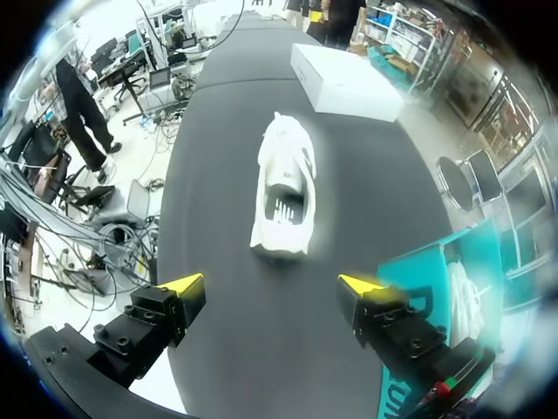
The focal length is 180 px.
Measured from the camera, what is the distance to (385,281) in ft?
0.840

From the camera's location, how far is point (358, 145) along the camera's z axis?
0.405 metres

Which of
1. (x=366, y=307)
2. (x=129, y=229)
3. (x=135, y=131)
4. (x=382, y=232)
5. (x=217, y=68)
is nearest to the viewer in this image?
(x=366, y=307)

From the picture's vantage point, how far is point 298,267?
291 millimetres

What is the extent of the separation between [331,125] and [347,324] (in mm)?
453

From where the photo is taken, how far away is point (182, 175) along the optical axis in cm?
35.4

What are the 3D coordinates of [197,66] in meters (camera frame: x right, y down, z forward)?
(-1.156, -2.214, 1.985)

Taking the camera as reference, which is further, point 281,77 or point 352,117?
point 281,77

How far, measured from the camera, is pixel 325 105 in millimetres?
422

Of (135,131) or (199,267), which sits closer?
(199,267)

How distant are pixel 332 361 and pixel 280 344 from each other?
0.101 m

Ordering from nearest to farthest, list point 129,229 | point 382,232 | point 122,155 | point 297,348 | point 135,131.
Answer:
point 297,348 → point 382,232 → point 129,229 → point 122,155 → point 135,131

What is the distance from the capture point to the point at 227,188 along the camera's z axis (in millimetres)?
343

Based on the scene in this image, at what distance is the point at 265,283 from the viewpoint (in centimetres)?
28.0

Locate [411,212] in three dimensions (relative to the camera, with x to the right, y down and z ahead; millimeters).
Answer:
(318, 2, 338)

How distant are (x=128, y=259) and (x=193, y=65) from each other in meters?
2.859

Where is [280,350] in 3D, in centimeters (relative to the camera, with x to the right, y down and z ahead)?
(1.1, 22.2, 23.5)

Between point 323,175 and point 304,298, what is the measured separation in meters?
0.240

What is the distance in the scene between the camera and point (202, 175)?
0.354 m

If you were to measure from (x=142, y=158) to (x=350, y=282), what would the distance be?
70.90 inches

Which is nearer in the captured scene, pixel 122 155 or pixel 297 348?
pixel 297 348

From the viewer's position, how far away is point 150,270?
0.846 metres

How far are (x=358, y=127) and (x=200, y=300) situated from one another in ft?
1.716
